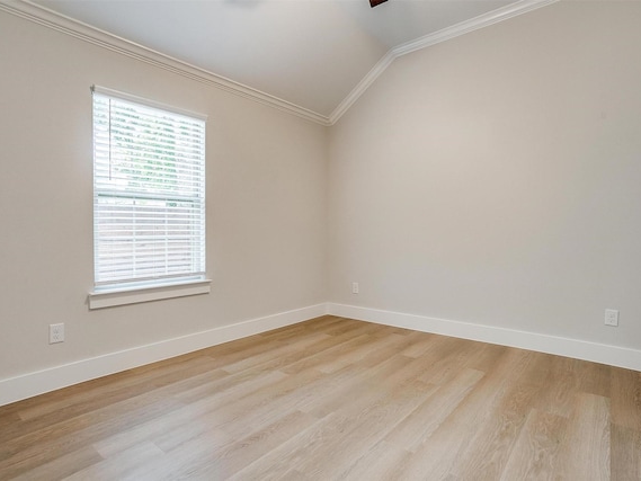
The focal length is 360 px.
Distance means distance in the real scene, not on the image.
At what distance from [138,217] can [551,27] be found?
3639 mm

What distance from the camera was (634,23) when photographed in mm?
2552

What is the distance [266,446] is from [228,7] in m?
2.87

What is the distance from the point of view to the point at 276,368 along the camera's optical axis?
8.79ft

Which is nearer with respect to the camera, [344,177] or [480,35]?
[480,35]

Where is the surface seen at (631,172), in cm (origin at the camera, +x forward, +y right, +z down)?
(260, 232, -50)

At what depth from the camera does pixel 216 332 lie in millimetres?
3272

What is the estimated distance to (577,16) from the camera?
2.77 metres

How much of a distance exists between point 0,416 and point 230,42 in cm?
289

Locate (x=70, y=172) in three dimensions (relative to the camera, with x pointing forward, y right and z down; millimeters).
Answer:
(2409, -1634, -443)

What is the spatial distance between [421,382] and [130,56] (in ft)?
10.2

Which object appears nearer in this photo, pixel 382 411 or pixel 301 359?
pixel 382 411

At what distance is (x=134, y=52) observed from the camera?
2663mm

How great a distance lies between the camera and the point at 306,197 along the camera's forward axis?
13.7 ft

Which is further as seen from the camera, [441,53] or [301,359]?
[441,53]

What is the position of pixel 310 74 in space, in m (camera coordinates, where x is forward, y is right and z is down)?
(3.61, -0.10, -1.66)

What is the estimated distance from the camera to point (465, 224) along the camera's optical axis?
3394mm

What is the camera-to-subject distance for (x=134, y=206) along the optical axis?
273 cm

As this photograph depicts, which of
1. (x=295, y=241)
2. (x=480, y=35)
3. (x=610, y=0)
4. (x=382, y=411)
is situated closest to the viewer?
(x=382, y=411)

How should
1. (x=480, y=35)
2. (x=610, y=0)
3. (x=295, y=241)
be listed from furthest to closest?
(x=295, y=241) > (x=480, y=35) > (x=610, y=0)

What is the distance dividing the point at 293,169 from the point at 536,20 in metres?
2.58

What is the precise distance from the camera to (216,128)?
127 inches

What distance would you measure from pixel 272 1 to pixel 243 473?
3.06 meters
